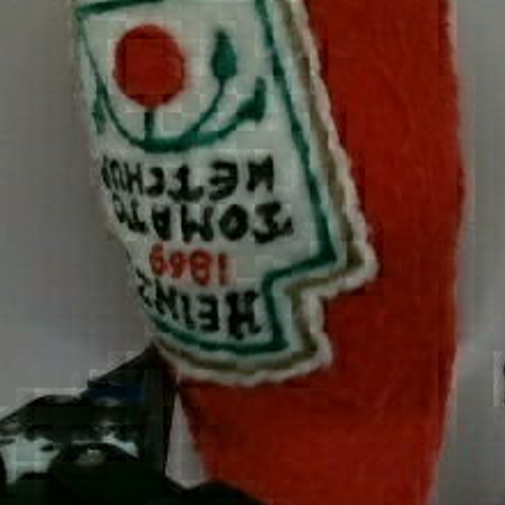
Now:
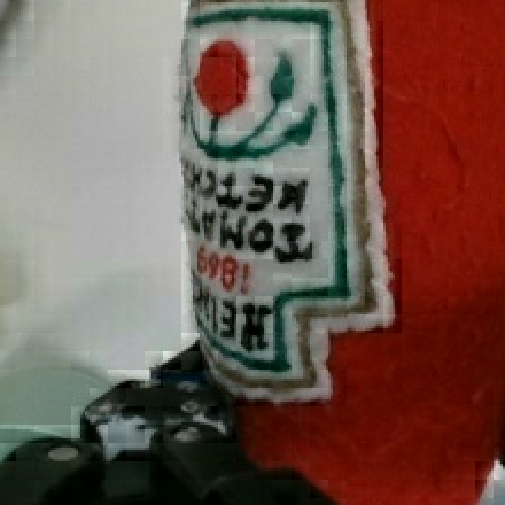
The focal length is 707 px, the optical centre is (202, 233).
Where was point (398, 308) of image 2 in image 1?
moved
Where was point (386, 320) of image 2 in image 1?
moved
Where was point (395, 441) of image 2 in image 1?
moved
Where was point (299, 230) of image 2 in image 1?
moved
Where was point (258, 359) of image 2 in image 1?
moved
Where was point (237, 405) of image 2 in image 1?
on the gripper
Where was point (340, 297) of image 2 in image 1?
moved
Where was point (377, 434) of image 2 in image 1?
moved
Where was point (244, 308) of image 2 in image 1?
moved
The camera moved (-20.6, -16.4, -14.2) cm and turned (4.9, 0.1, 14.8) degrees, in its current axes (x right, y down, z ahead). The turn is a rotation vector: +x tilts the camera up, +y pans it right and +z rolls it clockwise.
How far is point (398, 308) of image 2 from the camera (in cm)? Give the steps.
Same point in image 1: it moved, so can't triangulate
Estimated depth ≈ 12.1 cm
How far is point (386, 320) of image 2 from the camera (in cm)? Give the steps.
Same point in image 1: it moved, so can't triangulate
Estimated depth ≈ 12.2 cm
